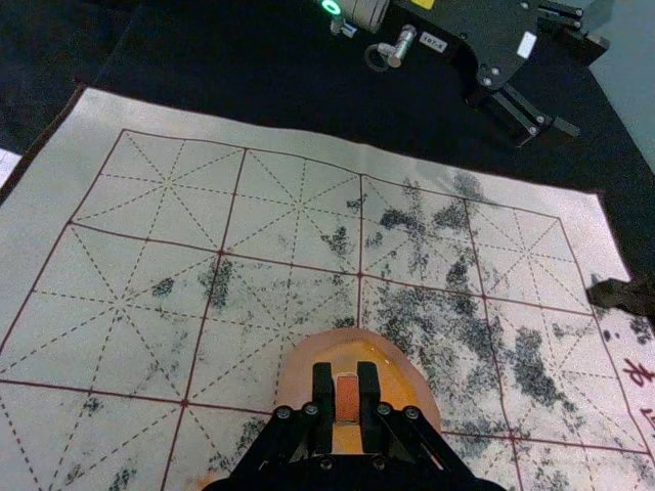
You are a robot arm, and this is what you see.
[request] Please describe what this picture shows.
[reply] A black gripper holds a small reddish-orange piece above a round dish on a white gridded practice cloth with dark smudges, while another robot arm is seen over the black surface at the top.
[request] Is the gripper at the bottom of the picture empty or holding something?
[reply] It appears to be holding a small object between its fingers.
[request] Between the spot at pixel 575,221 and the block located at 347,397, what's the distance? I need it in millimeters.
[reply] Approximately 332mm.
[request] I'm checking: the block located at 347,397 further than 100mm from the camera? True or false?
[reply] True.
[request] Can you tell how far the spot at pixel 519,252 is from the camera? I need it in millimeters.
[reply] Approximately 341mm.
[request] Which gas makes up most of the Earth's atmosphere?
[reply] Nitrogen.
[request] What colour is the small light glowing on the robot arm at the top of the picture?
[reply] The small glowing light is green.
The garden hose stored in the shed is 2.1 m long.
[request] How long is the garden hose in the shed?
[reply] The garden hose is 2.1 m long.
